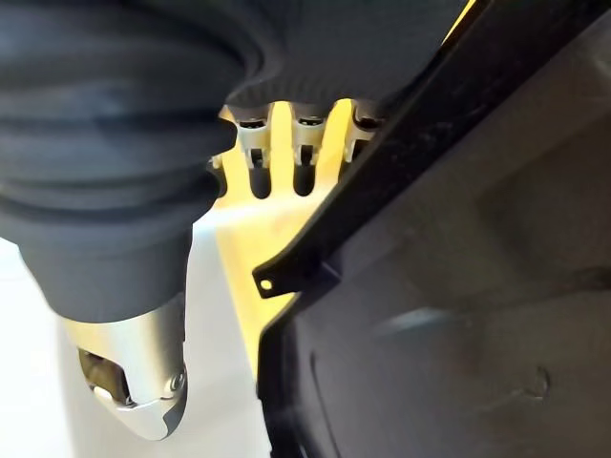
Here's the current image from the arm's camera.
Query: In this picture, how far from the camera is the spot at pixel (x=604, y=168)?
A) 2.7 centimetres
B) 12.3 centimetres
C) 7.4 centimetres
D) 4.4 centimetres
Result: C
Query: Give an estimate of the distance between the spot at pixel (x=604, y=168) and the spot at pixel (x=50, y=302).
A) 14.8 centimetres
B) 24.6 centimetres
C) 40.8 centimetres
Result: A
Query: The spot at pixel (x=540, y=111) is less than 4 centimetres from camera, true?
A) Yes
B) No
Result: B
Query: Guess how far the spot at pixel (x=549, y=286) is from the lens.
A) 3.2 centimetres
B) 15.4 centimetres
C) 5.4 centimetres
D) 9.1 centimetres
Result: D
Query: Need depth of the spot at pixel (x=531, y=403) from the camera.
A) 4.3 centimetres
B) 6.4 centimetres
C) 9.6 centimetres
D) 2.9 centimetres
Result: C
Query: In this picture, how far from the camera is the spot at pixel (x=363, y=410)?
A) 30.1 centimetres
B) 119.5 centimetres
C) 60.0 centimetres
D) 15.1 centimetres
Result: D
